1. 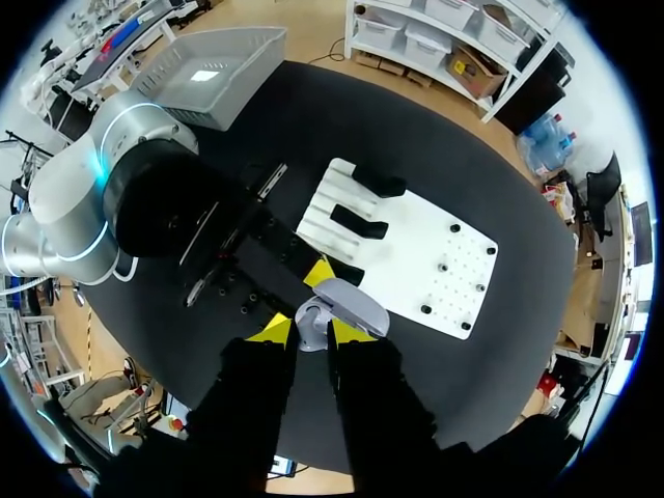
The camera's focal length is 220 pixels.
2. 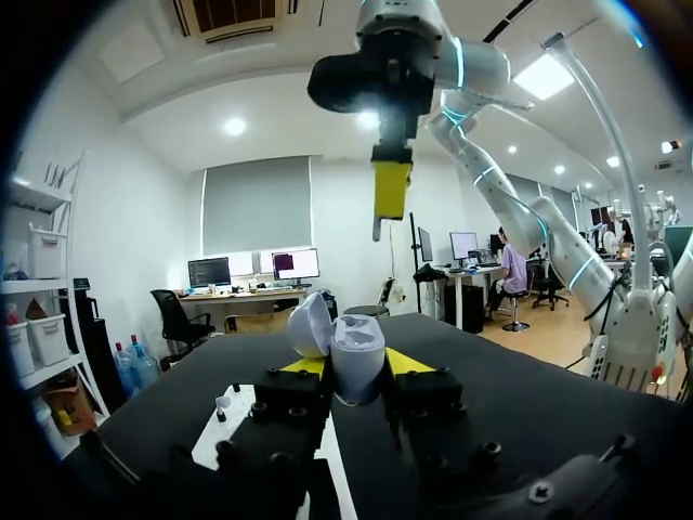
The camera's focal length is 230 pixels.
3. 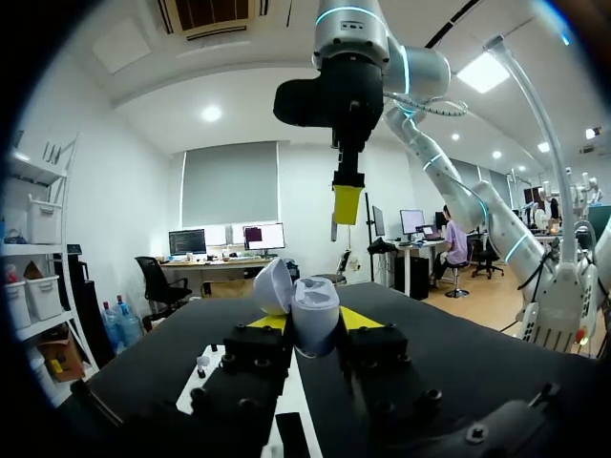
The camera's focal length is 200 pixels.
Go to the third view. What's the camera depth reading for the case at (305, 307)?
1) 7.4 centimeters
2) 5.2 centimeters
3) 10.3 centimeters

3

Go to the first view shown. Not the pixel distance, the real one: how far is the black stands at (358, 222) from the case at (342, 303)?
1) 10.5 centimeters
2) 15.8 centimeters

2

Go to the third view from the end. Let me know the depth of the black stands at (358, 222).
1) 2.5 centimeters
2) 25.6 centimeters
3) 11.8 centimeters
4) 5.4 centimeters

2

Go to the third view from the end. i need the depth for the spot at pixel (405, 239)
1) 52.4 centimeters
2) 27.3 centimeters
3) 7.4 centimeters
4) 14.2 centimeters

2

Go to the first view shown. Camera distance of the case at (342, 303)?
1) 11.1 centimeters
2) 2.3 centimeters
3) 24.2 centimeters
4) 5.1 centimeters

1

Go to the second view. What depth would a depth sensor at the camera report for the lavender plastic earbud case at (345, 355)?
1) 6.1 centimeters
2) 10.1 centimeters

2

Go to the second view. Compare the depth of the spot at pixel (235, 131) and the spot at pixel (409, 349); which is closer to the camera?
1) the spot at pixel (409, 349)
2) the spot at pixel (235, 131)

1

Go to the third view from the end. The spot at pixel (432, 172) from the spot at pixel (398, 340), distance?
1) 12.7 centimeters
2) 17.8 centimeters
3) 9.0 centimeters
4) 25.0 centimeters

4

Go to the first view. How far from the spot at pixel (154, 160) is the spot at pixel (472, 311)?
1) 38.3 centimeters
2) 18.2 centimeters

1

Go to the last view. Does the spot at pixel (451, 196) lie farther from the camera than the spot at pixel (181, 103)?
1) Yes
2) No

2

